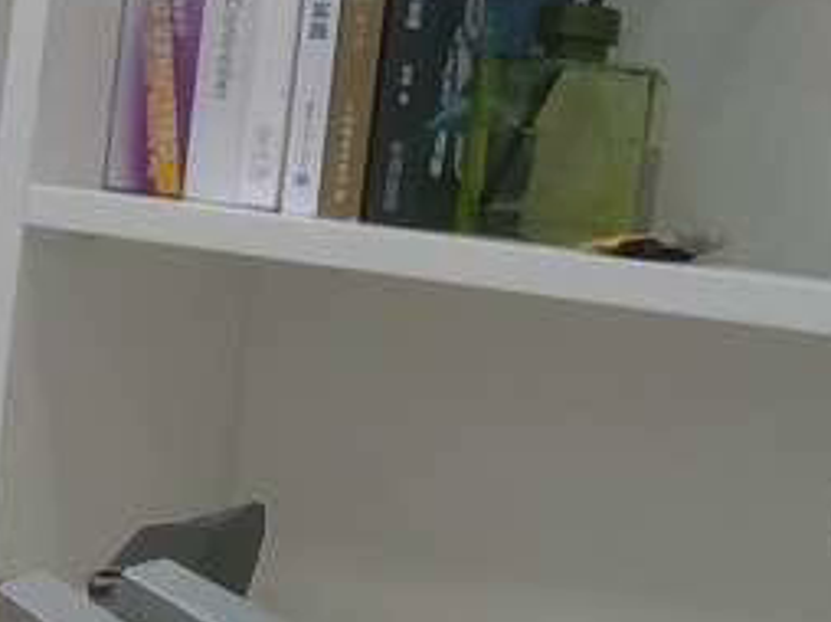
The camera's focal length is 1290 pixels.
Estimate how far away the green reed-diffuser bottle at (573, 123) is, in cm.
62.4
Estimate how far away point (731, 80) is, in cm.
71.6
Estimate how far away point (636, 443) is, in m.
0.73
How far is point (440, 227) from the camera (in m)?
0.61
